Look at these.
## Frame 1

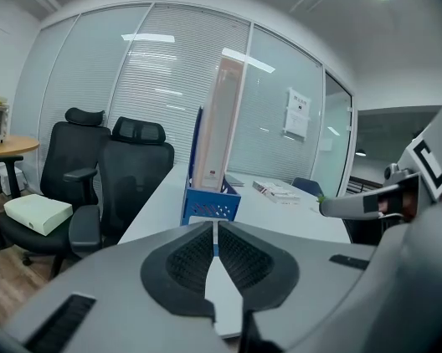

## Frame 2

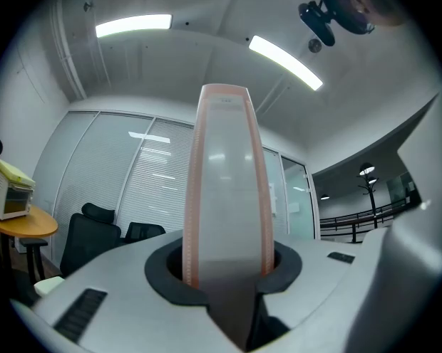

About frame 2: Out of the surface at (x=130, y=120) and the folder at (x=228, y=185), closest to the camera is the folder at (x=228, y=185).
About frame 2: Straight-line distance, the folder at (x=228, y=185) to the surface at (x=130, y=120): 184.5 cm.
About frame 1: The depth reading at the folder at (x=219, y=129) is 16.6 cm.
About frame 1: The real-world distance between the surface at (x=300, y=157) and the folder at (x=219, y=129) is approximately 140.9 cm.
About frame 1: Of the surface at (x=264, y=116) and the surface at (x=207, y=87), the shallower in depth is the surface at (x=207, y=87).
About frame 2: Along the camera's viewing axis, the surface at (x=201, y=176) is 7.6 cm out.
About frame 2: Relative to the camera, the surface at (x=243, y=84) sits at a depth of 175.7 cm.
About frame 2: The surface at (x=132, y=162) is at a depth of 99.8 cm.
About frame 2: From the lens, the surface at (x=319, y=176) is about 206.0 cm away.
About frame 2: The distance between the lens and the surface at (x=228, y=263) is 6.2 cm.
